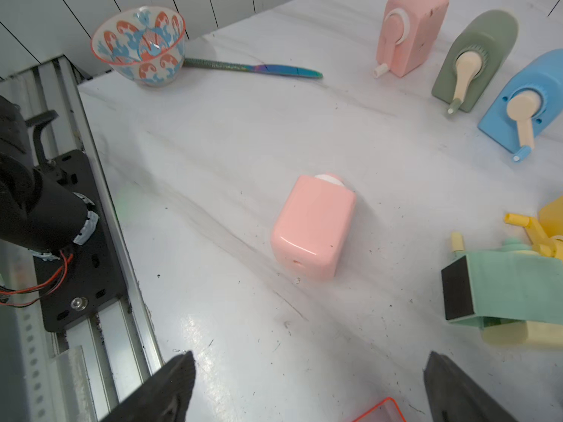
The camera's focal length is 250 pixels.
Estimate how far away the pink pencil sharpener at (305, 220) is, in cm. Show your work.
Physical size ≈ 5.5 cm
Edges: (281, 212), (347, 235)
Apparent size = √((347 − 281)² + (235 − 212)²) = 70 px
Depth = focal length × physical size ÷ apparent size = 250 × 5.5 ÷ 70 = 19.6 cm
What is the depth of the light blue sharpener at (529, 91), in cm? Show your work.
Physical size ≈ 5.7 cm
Edges: (512, 78), (557, 115)
Apparent size = √((557 − 512)² + (115 − 78)²) = 58 px
Depth = focal length × physical size ÷ apparent size = 250 × 5.7 ÷ 58 = 24.6 cm
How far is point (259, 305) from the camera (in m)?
0.24
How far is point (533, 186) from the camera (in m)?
0.29
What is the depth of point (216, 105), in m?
0.35
